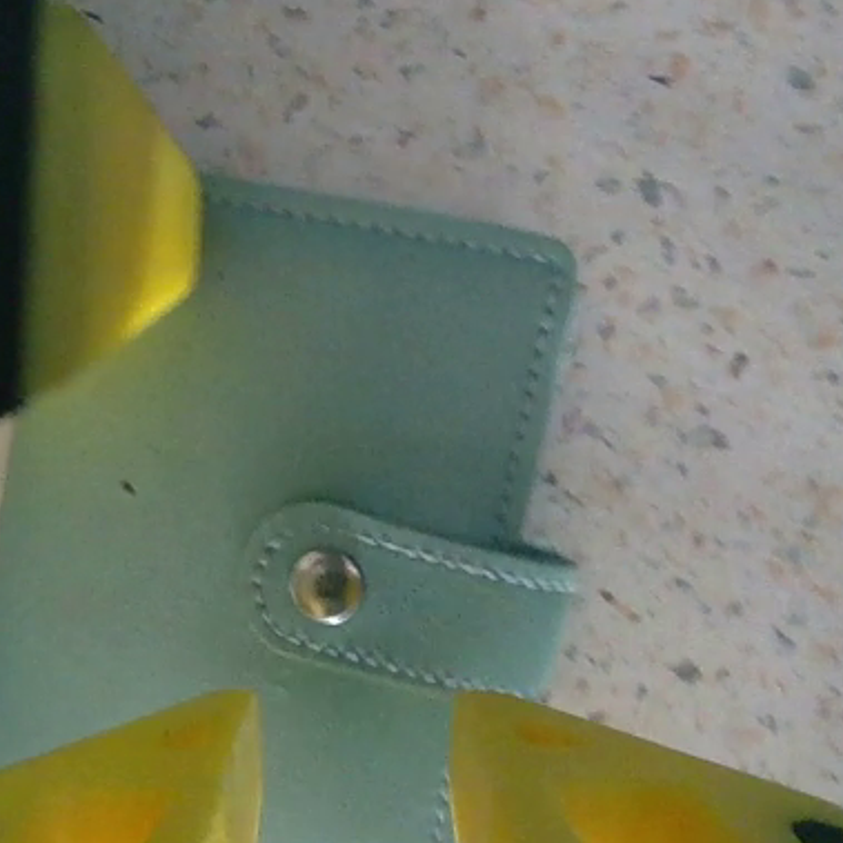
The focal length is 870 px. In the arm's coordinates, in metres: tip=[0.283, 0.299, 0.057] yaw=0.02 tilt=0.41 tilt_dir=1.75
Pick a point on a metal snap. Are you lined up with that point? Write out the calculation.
Metal snap: at (330, 583)
Where the gripper would land: (367, 648)
Offset right in the image ≈ -0.005 m
Offset up in the image ≈ 0.010 m
Image right, in the arm's axes = (cos(yaw), sin(yaw)) = (cos(0.02), sin(0.02)) = (1.000, 0.020)
Image up, in the arm's axes = (-sin(yaw), cos(yaw)) = (-0.020, 1.000)
Move = offset right · image right + offset up · image up = -0.005 · (1.000, 0.020) + 0.010 · (-0.020, 1.000) = (-0.005, 0.010) m
New position = tip + move = (0.283, 0.299) + (-0.005, 0.010) = (0.278, 0.309) m
Distance to move = √((-0.005)² + 0.010²) = 0.011 m
Lined up (within 0.02 m)? 0.011 < 0.02, so yes
